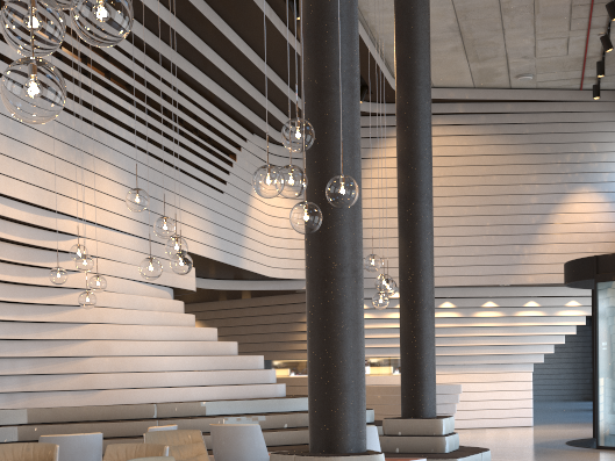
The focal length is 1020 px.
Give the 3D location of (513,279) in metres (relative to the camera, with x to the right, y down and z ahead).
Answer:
(3.73, 0.89, 18.82)

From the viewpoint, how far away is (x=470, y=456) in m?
10.1

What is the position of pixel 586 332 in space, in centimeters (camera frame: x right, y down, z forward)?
(943, 344, 3477)

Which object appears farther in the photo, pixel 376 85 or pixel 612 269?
pixel 376 85

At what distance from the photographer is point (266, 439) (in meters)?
11.4

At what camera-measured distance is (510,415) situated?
65.8 feet

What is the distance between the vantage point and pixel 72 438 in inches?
324

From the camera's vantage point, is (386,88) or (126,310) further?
(386,88)

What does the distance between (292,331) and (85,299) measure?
10956 millimetres

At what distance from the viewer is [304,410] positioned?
12.3 metres

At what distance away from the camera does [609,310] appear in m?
14.6

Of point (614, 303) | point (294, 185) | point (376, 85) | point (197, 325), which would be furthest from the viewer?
point (197, 325)

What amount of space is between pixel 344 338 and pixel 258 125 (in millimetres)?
11147

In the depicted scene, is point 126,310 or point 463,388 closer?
point 126,310

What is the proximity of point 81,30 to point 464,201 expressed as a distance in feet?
54.2

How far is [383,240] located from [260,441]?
9.96 meters

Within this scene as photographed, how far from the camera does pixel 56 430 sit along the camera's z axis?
34.8ft

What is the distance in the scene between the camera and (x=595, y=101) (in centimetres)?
1926

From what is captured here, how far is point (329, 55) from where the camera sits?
6702 mm

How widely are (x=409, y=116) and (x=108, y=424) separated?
4.55 meters

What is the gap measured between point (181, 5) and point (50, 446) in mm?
6987

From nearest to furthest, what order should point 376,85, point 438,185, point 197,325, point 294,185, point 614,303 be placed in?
1. point 294,185
2. point 614,303
3. point 376,85
4. point 438,185
5. point 197,325

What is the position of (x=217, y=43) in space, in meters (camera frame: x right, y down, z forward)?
(-1.19, -2.43, 14.22)
